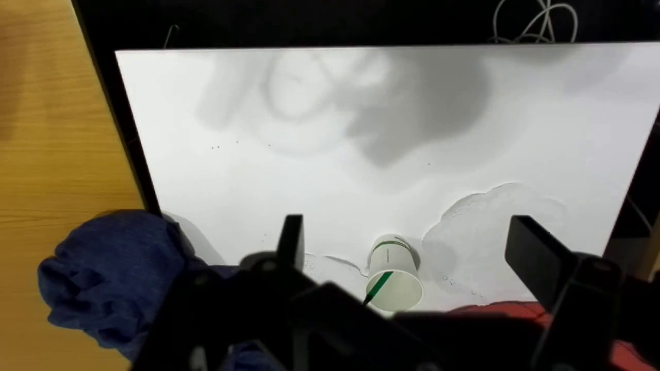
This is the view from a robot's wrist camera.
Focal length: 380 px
Prompt: Does the spot at (29, 236) fall at a range of less than 540 millimeters from the camera? Answer yes or no.
Response: no

Prompt: How much more distant from the viewpoint is the point at (379, 286) than the spot at (511, 48)? Use millimetres. No need to be exact.
Response: Relative to the camera, the point at (379, 286) is deeper than the spot at (511, 48) by 97 millimeters.

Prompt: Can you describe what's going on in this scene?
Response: A white board lies on a dark surface, with a paper cup on its side near the bottom and what looks like a clear spill beside it. Dark blue cloth is bunched at the left by a wooden surface, and some red material shows at the lower right. Black gripper fingers reach in from the bottom edge, and soft shadows fall across the board.

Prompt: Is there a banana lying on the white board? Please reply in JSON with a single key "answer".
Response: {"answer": "no"}

Prompt: What's the depth to the spot at (10, 202)? Use millimetres. No need to be exact.
Response: The spot at (10, 202) has a depth from the camera of 676 millimeters.

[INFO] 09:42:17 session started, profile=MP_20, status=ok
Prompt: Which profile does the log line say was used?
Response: MP_20

Prompt: How far is the spot at (440, 266) from the point at (379, 286)? Use millimetres. No need to be exact.
Response: Between the spot at (440, 266) and the point at (379, 286), the distance is 147 millimeters.

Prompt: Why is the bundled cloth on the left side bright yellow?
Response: It's dark blue, not yellow.

